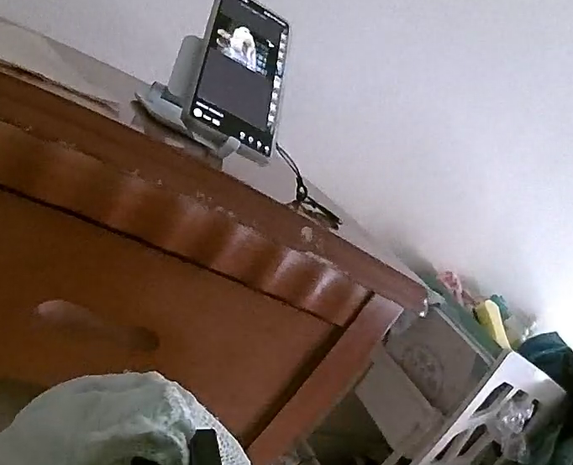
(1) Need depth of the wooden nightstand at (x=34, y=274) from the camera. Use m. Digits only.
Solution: 0.311
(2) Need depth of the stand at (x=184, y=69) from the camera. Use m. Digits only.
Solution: 0.364
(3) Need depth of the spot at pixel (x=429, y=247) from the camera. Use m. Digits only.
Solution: 0.970
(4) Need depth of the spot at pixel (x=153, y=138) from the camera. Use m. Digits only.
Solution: 0.284
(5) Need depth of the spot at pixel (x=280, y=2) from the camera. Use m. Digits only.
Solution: 0.674
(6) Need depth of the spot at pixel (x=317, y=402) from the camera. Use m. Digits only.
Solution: 0.467
